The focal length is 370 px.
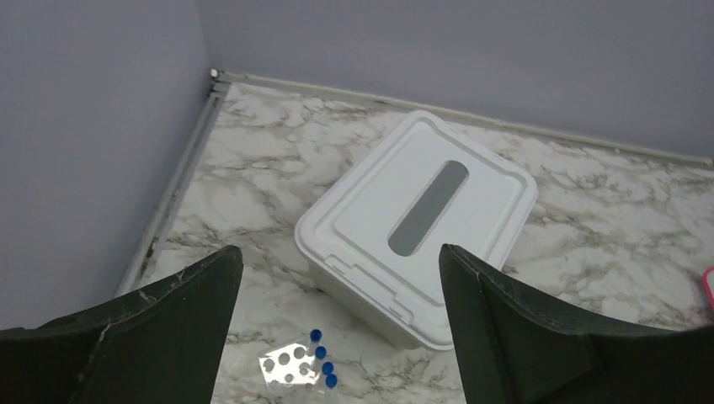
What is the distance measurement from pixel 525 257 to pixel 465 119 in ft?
1.054

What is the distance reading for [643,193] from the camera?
74.5cm

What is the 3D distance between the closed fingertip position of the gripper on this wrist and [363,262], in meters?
0.246

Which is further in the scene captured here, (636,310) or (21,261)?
(636,310)

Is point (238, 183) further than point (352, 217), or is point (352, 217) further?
point (238, 183)

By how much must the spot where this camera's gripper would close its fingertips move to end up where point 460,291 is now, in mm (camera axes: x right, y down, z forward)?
(41, 10, -28)

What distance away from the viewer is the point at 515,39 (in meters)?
0.643

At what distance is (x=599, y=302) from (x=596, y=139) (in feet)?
1.317

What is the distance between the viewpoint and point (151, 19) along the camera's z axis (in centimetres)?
50.0

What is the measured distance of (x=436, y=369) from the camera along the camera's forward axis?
49.1 cm

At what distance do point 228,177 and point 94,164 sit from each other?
0.200m

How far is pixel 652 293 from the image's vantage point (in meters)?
0.615

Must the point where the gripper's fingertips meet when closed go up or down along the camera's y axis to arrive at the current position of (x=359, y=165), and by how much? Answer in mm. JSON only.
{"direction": "up", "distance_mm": 70}

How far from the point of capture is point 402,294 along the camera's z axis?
376mm

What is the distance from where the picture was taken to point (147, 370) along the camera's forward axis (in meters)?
0.081

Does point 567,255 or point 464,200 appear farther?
point 567,255

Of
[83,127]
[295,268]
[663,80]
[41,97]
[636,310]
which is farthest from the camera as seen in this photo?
[663,80]

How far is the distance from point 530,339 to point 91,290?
0.532 m

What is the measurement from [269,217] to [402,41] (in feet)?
1.315

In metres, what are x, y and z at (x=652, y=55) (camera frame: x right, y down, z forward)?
(0.523, -0.271, 0.646)

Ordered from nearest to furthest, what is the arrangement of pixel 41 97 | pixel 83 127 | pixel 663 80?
1. pixel 41 97
2. pixel 83 127
3. pixel 663 80

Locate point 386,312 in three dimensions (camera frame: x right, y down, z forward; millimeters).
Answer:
(26, 108, 369)

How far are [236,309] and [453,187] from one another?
1.084 feet

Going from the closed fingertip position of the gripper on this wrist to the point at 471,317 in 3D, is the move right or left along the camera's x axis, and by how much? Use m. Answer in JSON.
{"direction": "right", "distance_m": 0.041}

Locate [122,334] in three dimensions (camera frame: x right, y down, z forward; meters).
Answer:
(-0.047, 0.025, 0.072)

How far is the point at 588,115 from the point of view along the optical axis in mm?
769

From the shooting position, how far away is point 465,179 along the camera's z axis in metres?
0.477
